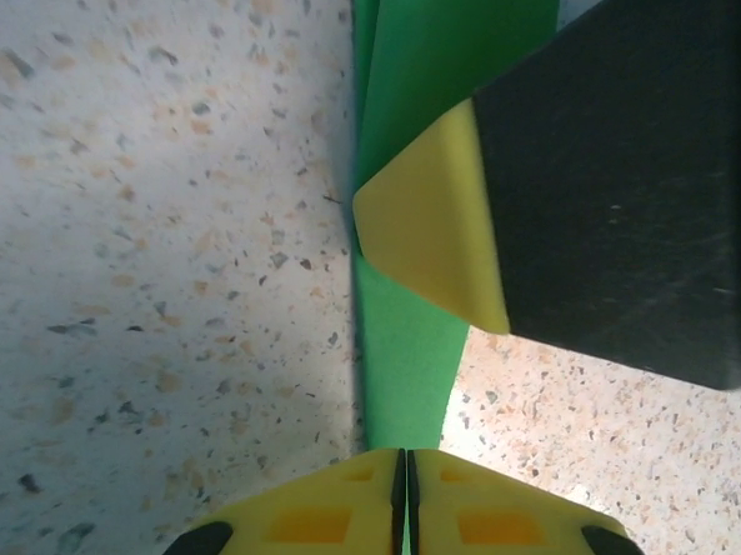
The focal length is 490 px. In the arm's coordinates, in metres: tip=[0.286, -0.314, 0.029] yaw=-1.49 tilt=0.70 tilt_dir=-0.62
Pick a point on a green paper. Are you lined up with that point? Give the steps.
Green paper: pixel (412, 358)
Going straight down, the gripper lands at: (373, 453)
Gap right in the picture: about 0.009 m
Gap up in the picture: about 0.020 m
Picture right, in the arm's axes = (cos(yaw), sin(yaw)) = (cos(-1.49), sin(-1.49)) = (0.081, -0.997)
Picture up, in the arm's axes = (-sin(yaw), cos(yaw)) = (0.997, 0.081)
Move = gap right * picture right + gap up * picture up = 0.009 * (0.081, -0.997) + 0.020 * (0.997, 0.081) = (0.021, -0.007) m
Target = tip + move = (0.286, -0.314) + (0.021, -0.007) = (0.307, -0.321) m
Distance to move = sqrt(0.021^2 + (-0.007)^2) = 0.022 m
Lined up (within 0.02 m)? 0.022 >= 0.02, so no
